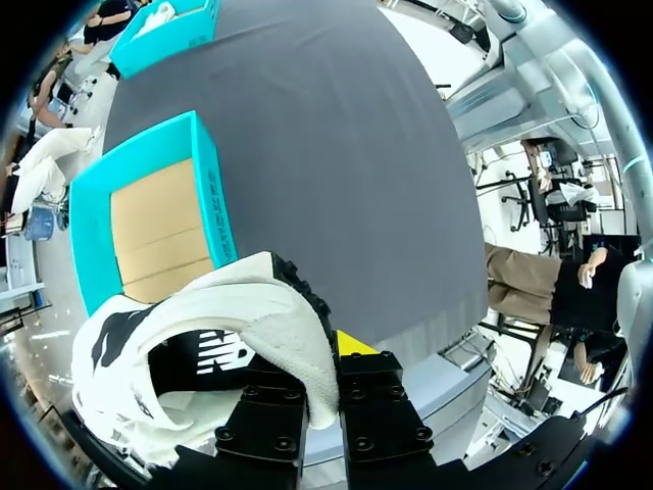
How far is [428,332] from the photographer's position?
0.485 metres

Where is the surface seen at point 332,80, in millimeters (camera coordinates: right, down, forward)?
(18, -411, 403)

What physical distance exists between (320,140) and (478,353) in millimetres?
1732

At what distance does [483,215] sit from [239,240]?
77.61 inches

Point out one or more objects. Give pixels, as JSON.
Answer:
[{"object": "shoe", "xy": [204, 347]}]

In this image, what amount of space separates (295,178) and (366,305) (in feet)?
0.971

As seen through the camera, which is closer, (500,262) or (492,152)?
(500,262)

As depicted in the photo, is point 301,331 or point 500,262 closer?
point 301,331

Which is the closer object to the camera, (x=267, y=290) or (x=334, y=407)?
(x=334, y=407)

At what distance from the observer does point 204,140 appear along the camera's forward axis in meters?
0.267

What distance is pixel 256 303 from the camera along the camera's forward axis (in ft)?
0.282

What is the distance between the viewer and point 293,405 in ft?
0.203

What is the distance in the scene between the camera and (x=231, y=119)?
0.357 m

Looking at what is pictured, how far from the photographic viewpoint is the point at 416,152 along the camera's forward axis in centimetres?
45.9

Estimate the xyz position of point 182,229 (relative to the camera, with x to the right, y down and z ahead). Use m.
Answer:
(-0.269, -0.040, 0.341)

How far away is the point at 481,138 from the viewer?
0.689 meters

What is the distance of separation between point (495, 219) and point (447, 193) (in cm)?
173.4

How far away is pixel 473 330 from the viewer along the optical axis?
1453mm
